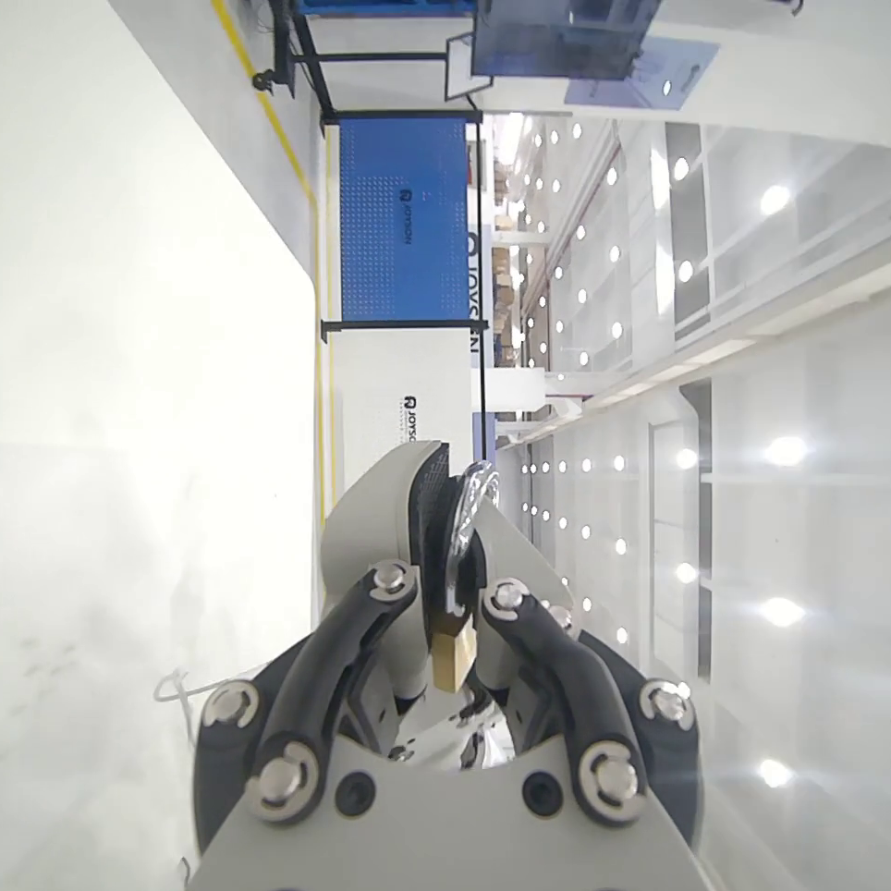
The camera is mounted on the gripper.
<question>How much is the width of the blue perforated panel located at [402, 230]?</question>
<answer>2.5 feet.</answer>
<question>Figure out the length of the blue perforated panel located at [402, 230].</question>
<answer>4.0 feet.</answer>
